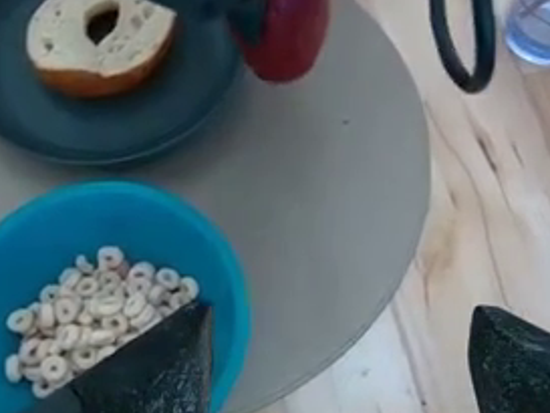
dist the surface at (7, 83) to the surface at (256, 365)	25.5 cm.
depth reading for the surface at (256, 365)	39.0 cm.
front-most of the surface at (178, 411), the surface at (19, 363)	The surface at (178, 411).
range the surface at (494, 325) to the surface at (19, 363)	31.5 cm.
the surface at (460, 170) z distance from camera	44.9 cm.
the surface at (7, 83) observed depth	45.0 cm.
